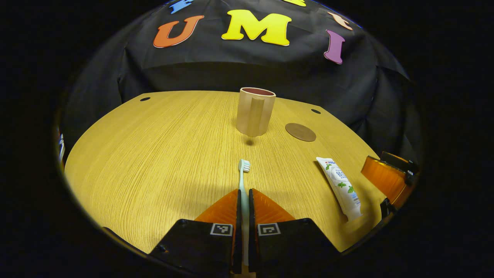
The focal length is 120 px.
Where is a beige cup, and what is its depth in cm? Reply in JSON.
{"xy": [255, 112], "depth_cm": 18.5}
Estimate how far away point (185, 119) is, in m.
0.282
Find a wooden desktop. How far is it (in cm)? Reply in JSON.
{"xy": [154, 154], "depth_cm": 17.2}
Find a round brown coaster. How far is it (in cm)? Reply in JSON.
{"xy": [300, 132], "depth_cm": 30.3}
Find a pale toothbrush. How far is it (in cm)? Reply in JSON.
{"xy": [245, 202], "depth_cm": 12.4}
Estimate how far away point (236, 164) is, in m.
0.190
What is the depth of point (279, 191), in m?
0.156
